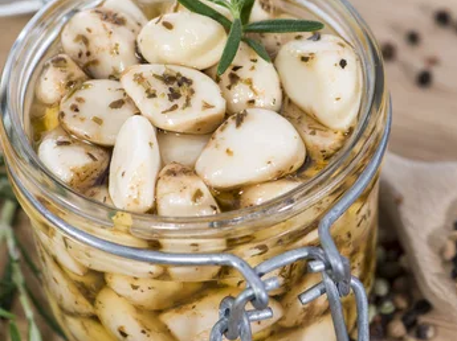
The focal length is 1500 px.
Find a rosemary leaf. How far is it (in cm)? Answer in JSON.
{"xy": [284, 25], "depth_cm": 33.3}
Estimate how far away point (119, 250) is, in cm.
31.6
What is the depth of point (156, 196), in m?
0.315
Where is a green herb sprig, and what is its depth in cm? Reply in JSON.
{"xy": [240, 4], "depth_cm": 33.3}
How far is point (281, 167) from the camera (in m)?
0.318
